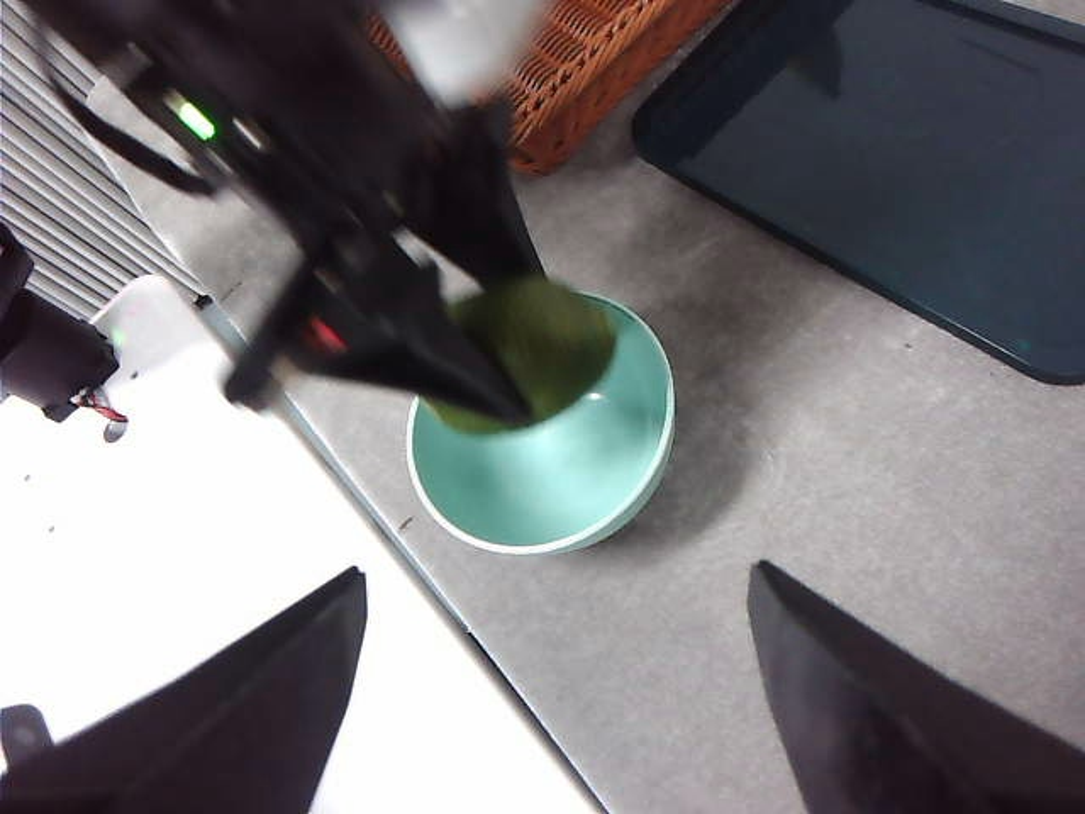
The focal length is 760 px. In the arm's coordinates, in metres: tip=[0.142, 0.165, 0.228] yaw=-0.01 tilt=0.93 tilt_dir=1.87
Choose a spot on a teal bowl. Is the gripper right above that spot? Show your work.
Teal bowl: at (555, 484)
Going straight down, the gripper lands at: (755, 725)
Offset right in the image ≈ -0.078 m
Offset up in the image ≈ 0.105 m
Image right, in the arm's axes = (cos(yaw), sin(yaw)) = (cos(-0.01), sin(-0.01)) = (1.000, -0.010)
Image up, in the arm's axes = (-sin(yaw), cos(yaw)) = (0.010, 1.000)
Move = offset right × image right + offset up × image up = -0.078 × (1.000, -0.010) + 0.105 × (0.010, 1.000) = (-0.077, 0.106) m
Target = tip + move = (0.142, 0.165) + (-0.077, 0.106) = (0.065, 0.271) m
Length of the move = √((-0.077)² + 0.106²) = 0.131 m
Lined up (within 0.02 m)? 0.131 ≥ 0.02, so no
